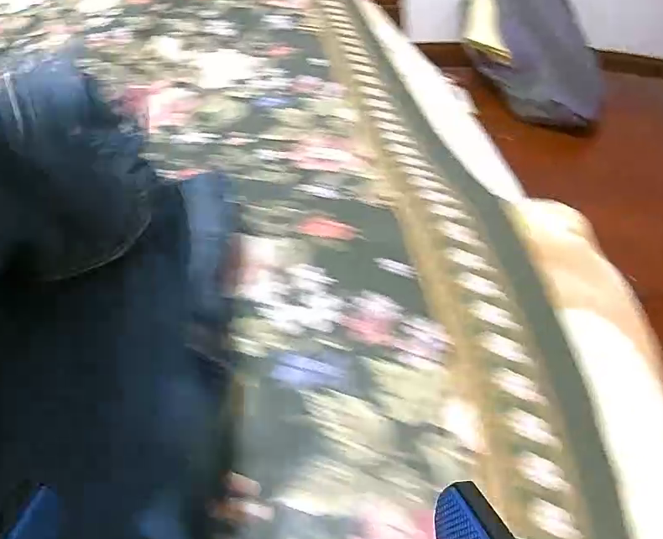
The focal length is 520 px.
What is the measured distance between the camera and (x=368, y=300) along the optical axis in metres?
0.23

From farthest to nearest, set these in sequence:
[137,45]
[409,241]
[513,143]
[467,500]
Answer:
[513,143] → [137,45] → [409,241] → [467,500]

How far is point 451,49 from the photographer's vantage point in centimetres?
137.0

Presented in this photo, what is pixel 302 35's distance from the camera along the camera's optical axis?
0.48 m

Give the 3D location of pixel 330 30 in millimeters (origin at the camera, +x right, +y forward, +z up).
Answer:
(7, 490, 243)

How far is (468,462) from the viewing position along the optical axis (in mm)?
175

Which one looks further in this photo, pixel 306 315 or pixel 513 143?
pixel 513 143

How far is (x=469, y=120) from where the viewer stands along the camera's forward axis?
44.9 centimetres

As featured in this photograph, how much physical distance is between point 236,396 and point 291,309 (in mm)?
46

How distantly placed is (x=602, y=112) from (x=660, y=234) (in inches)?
17.84

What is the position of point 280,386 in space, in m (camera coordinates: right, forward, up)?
(-0.020, 0.202, -0.046)

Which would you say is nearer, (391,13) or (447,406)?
(447,406)

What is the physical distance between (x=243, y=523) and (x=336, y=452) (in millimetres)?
42

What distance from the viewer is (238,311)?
0.744 feet

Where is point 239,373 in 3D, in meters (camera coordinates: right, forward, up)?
(-0.037, 0.207, -0.042)

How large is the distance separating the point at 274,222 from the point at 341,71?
0.24m

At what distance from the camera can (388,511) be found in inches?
6.37

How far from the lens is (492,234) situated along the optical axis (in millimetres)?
269

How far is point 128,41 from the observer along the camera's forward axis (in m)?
0.43

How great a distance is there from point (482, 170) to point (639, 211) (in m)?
0.90

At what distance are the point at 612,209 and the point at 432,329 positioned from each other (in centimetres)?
102.4

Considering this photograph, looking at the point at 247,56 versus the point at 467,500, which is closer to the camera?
the point at 467,500

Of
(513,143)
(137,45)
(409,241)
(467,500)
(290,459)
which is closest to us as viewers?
(467,500)
